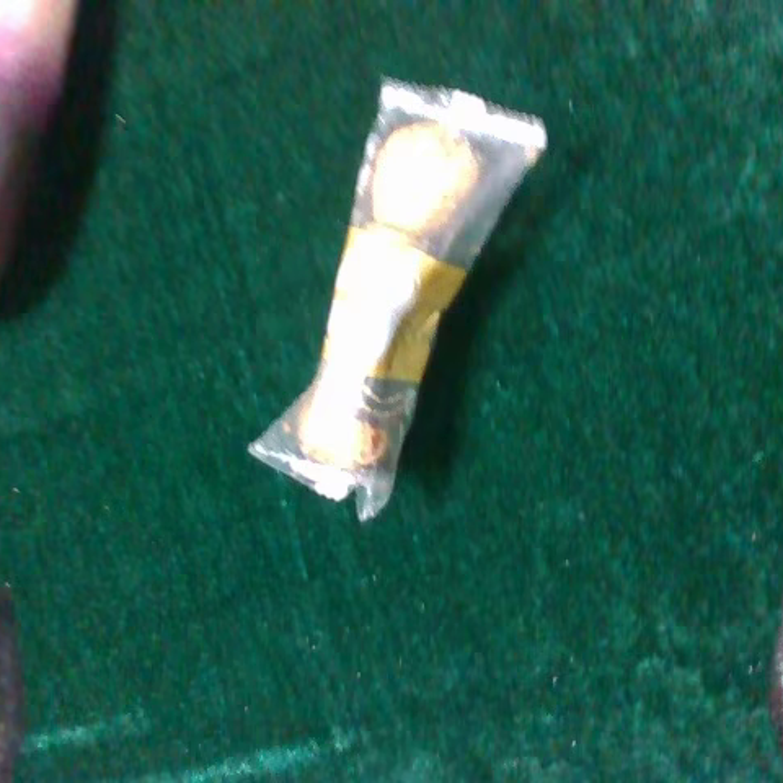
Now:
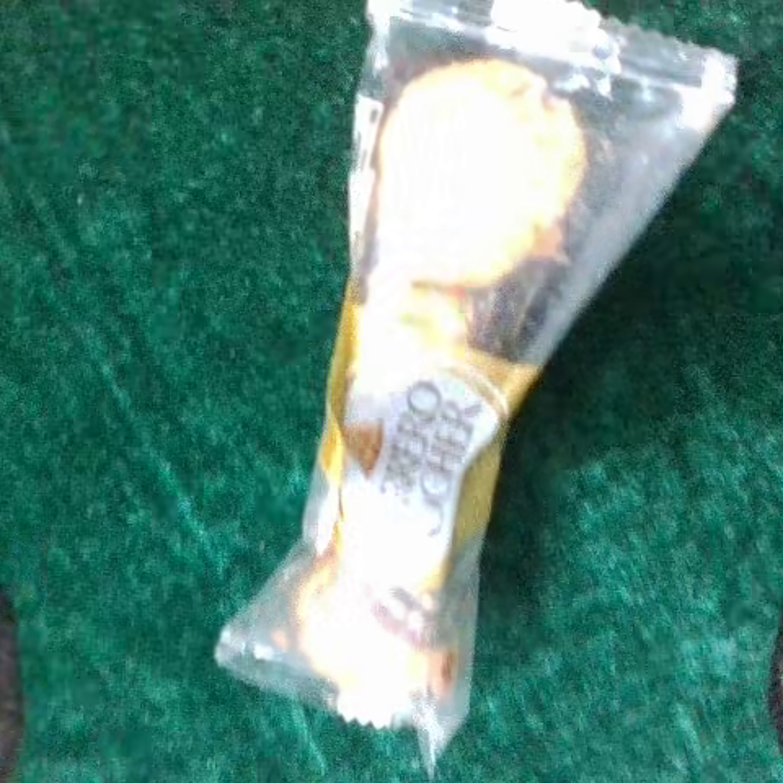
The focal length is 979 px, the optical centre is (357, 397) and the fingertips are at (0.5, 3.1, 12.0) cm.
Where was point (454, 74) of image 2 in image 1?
[415, 127]
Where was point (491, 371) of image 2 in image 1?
[416, 260]
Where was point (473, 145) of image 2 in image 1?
[419, 158]
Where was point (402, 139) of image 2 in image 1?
[388, 155]
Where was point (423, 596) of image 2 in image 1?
[365, 384]
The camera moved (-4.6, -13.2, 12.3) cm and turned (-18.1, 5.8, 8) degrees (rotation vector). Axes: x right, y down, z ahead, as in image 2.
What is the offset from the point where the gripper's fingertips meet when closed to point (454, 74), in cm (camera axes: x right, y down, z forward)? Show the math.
In image 1: (415, 127)
Lens distortion: small
Corrected for the turn = (415, 127) rotated by (18.1, -5.8, -8) degrees = (248, -250)
Parallax in y = -250 − 74 = -324 px
Pixels from centre = -250 − 397 = -647 px
Depth = (focal length × move down − pixels from centre × move ahead) ÷ parallax = (979 × (-13.2) − (-647) × 12.3) ÷ (-324) = (-12922.8 − (-7958.1)) ÷ (-324) = -4964.7 ÷ (-324) = 15.3 cm
Right of the camera = (x − centre x) × depth ÷ focal length = (454 − 357) × 15.3 ÷ 979 = 1.5 cm
Down from the camera = (y − centre y) × depth ÷ focal length = (74 − 397) × 15.3 ÷ 979 = -5.0 cm
From the fingertips = (right, down, depth) − fingertips = (1.5, -5.0, 15.3) − (0.5, 3.1, 12.0) = (1.0, -8.1, 3.3) cm
Between the fingers? no
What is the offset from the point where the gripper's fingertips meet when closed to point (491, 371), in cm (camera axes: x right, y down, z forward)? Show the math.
In image 1: (416, 260)
Lens distortion: small
Corrected for the turn = (416, 260) rotated by (18.1, -5.8, -8) degrees = (272, -82)
Parallax in y = -82 − 371 = -453 px
Pixels from centre = -82 − 397 = -479 px
Depth = (focal length × move down − pixels from centre × move ahead) ÷ parallax = (979 × (-13.2) − (-479) × 12.3) ÷ (-453) = (-12922.8 − (-5891.7)) ÷ (-453) = -7031.1 ÷ (-453) = 15.5 cm
Right of the camera = (x − centre x) × depth ÷ focal length = (491 − 357) × 15.5 ÷ 979 = 2.1 cm
Down from the camera = (y − centre y) × depth ÷ focal length = (371 − 397) × 15.5 ÷ 979 = -0.4 cm
From the fingertips = (right, down, depth) − fingertips = (2.1, -0.4, 15.5) − (0.5, 3.1, 12.0) = (1.6, -3.5, 3.5) cm
Between the fingers? no
